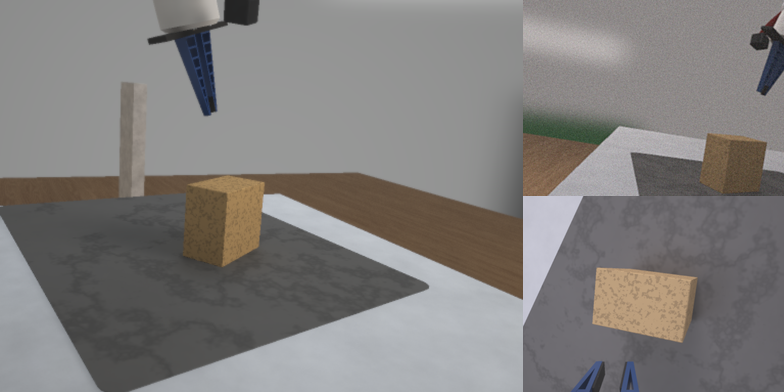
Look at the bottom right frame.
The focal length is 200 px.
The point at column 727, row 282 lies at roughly 24.5 centimetres from the camera.
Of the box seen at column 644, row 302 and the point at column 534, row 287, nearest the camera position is the box seen at column 644, row 302.
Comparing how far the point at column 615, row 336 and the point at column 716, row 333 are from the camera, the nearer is the point at column 716, row 333.
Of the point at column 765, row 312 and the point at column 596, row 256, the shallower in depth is the point at column 765, row 312.
